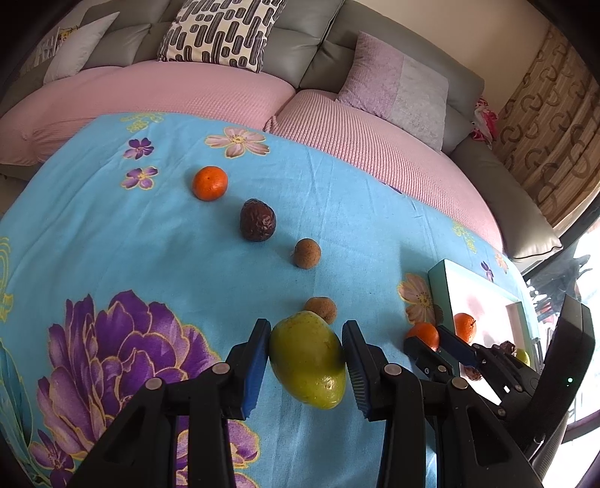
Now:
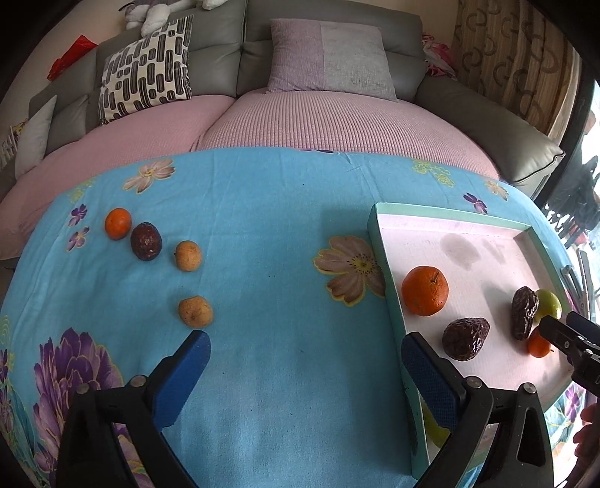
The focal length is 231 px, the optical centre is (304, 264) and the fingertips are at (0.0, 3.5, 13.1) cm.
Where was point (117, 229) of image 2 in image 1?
[212, 189]
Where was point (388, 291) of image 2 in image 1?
[443, 326]
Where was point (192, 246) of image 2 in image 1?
[318, 247]
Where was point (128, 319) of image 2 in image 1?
[229, 301]
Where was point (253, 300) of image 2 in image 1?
[360, 309]
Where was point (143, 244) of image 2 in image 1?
[265, 225]
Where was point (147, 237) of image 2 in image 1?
[271, 220]
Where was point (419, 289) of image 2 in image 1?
[463, 328]
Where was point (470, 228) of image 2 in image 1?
[485, 291]
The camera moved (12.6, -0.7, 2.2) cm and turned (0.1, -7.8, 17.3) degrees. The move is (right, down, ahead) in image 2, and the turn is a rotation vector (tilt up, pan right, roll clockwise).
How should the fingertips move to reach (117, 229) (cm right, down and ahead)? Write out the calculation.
In image 1: (212, 189)
Lens distortion: too large to triangulate
Depth: about 18.6 cm
Right of the camera: about -20.2 cm
Down from the camera: about -3.9 cm
Offset = (right, down, depth) - fingertips = (-20.2, -3.9, 18.6) - (0.0, 3.5, 13.1) = (-20.2, -7.4, 5.5) cm
Between the fingers? no
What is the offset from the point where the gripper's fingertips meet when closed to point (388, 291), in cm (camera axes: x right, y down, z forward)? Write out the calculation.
In image 1: (443, 326)
Lens distortion: too large to triangulate
Depth: about 16.5 cm
Right of the camera: about 6.4 cm
Down from the camera: about 2.0 cm
Offset = (right, down, depth) - fingertips = (6.4, 2.0, 16.5) - (0.0, 3.5, 13.1) = (6.4, -1.5, 3.4) cm
Between the fingers? no
